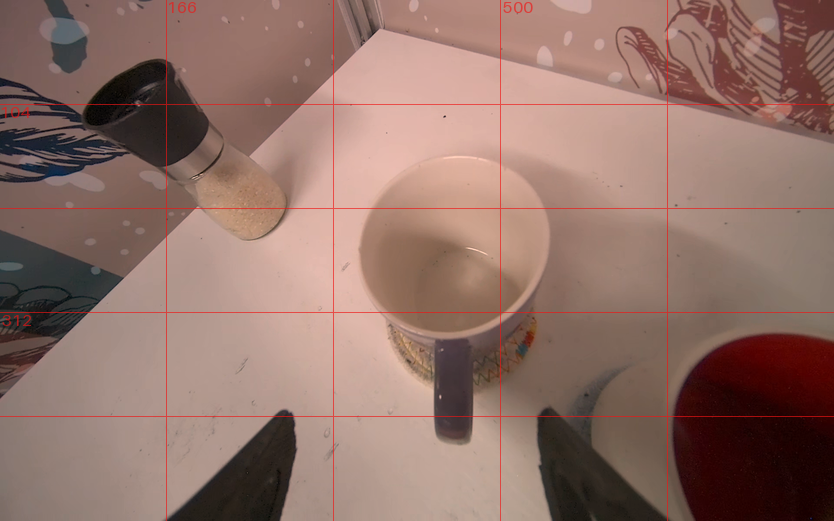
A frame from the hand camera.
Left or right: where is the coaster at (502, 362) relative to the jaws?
right
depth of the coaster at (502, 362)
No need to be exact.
185 mm
